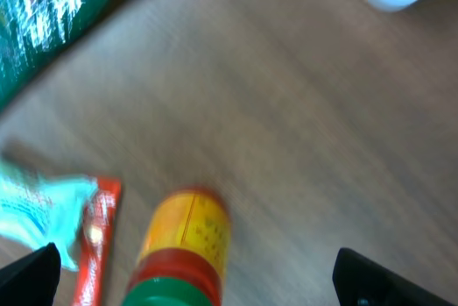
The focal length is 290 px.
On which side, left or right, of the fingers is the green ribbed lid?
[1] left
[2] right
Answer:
1
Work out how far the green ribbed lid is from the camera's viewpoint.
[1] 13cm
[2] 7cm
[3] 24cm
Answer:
1
